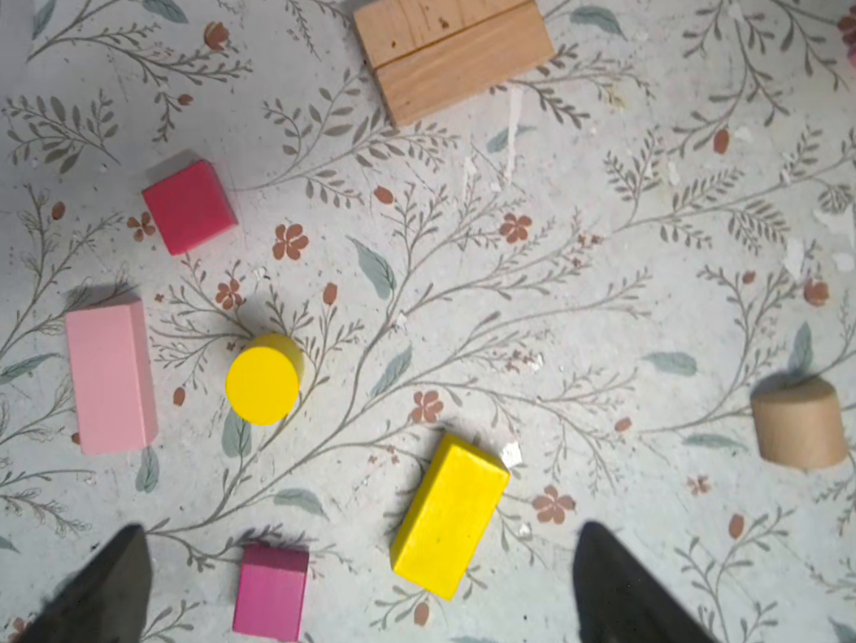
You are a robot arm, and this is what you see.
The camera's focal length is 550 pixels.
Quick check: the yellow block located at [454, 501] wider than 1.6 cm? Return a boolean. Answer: True
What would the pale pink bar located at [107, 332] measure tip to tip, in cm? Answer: 6.0 cm.
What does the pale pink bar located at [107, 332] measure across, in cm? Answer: 3.3 cm.
